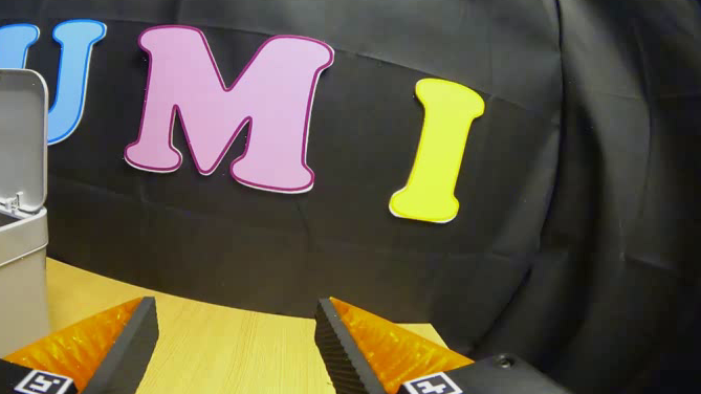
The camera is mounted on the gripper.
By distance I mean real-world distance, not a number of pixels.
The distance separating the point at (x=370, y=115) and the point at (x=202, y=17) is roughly 0.381 m.
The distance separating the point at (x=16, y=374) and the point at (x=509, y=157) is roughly 0.832 m.
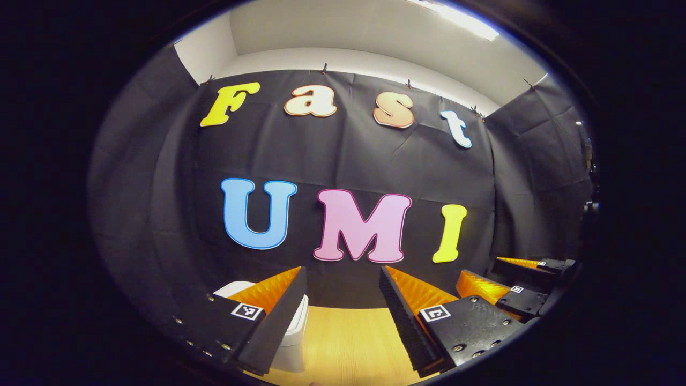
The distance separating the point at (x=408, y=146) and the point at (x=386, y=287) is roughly 0.673 m.
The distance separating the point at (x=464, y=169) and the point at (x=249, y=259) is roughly 1.070 m.
